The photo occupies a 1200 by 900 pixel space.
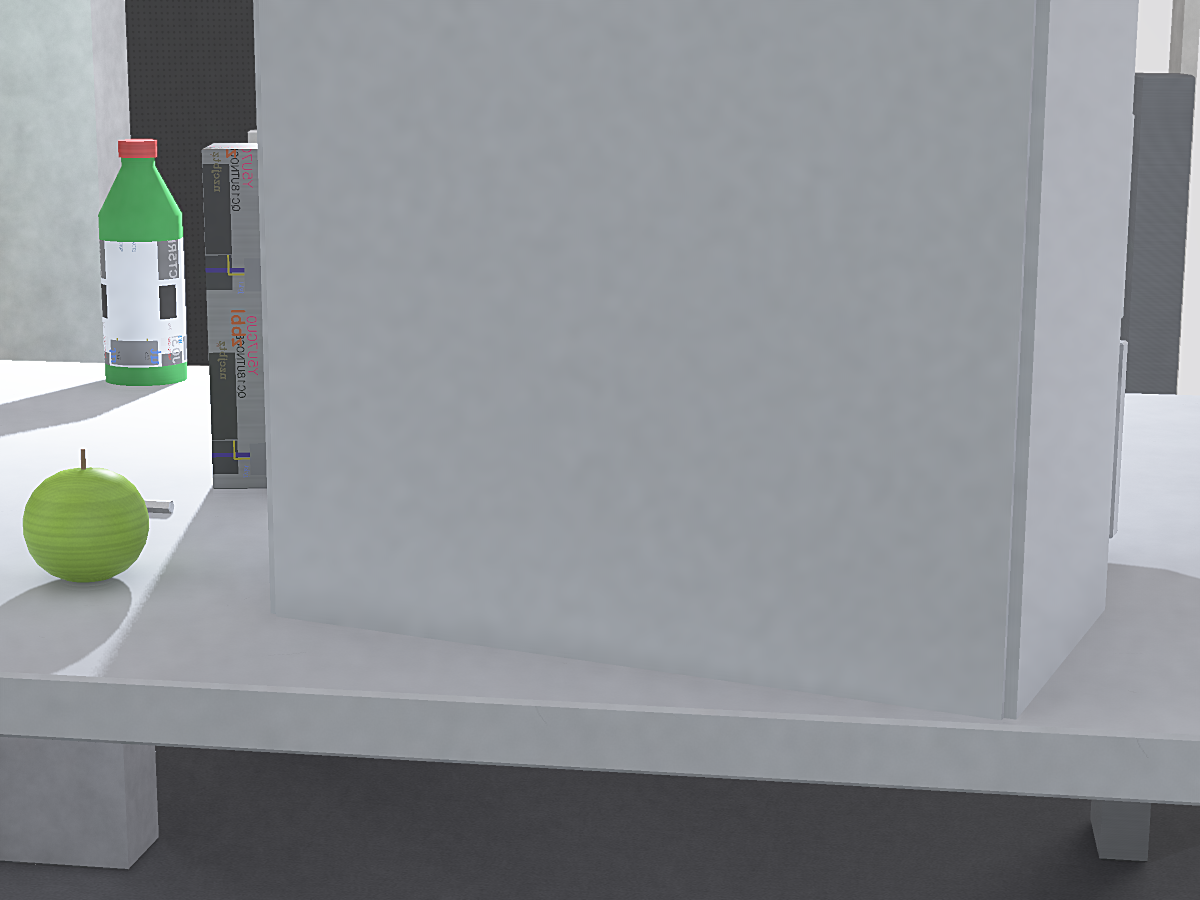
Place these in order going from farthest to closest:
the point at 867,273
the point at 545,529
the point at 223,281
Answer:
1. the point at 223,281
2. the point at 545,529
3. the point at 867,273

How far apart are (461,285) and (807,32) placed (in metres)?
0.19

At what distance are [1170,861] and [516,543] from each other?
7.291 ft

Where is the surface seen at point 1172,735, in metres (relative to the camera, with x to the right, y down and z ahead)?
(0.230, 0.115, 0.822)

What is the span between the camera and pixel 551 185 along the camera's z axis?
87.9 centimetres

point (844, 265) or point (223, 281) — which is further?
point (223, 281)

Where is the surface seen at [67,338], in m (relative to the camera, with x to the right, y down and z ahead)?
(-0.705, -0.148, 2.707)

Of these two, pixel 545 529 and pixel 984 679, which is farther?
pixel 545 529

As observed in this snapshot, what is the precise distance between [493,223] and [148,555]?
321 mm

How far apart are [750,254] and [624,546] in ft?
0.47

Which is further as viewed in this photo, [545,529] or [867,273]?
[545,529]

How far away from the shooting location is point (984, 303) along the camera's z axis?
80.9 centimetres

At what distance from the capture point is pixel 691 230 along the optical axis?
856 mm

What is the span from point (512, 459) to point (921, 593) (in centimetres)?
19.3

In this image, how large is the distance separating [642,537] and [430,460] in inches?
4.26

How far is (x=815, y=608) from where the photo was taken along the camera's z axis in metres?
0.86

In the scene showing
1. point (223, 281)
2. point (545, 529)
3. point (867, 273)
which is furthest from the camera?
point (223, 281)

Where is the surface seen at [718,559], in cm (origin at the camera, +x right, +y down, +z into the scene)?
(5.1, 4.7, 87.8)

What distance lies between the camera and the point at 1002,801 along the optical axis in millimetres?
3125

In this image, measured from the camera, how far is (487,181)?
892 millimetres

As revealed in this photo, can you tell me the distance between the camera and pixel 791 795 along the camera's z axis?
10.321 feet

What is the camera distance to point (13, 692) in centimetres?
89.4

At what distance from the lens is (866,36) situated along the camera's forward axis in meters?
0.81
